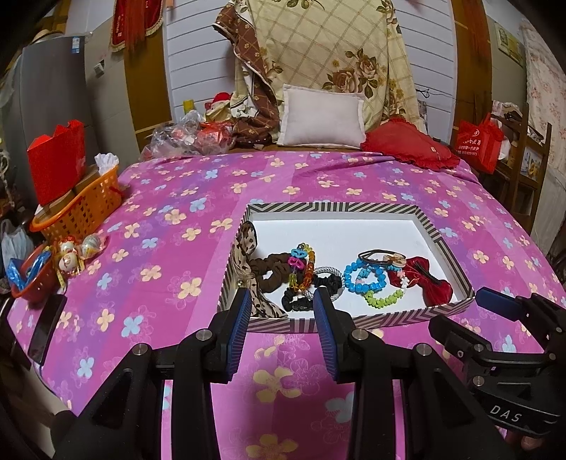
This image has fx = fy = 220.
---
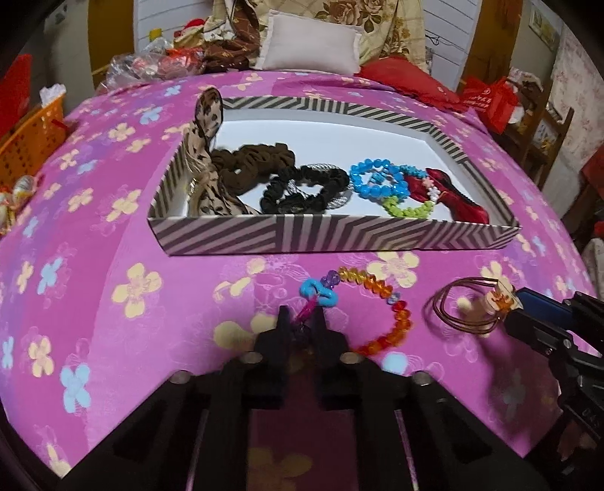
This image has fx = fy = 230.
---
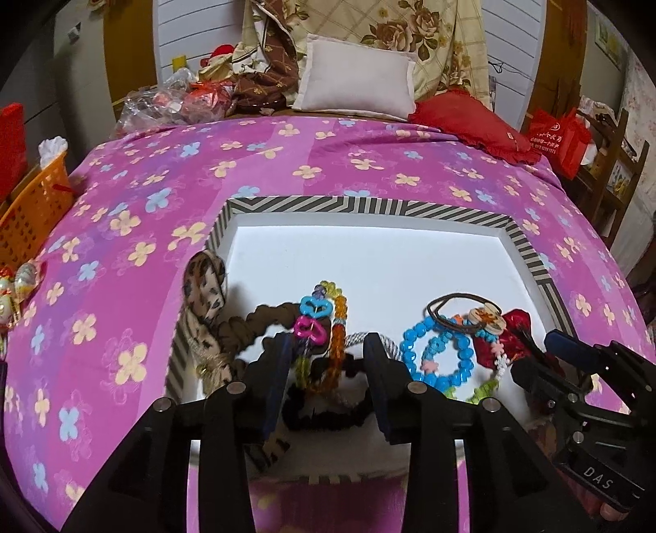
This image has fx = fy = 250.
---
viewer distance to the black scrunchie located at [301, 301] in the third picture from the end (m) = 0.246
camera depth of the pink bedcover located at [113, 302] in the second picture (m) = 0.116
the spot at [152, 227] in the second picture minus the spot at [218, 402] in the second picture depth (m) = 0.059
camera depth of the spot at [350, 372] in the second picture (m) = 0.073
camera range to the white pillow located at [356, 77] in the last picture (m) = 0.636
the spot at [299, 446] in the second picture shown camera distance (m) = 0.087
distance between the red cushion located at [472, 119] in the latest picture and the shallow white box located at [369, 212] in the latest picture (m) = 0.595
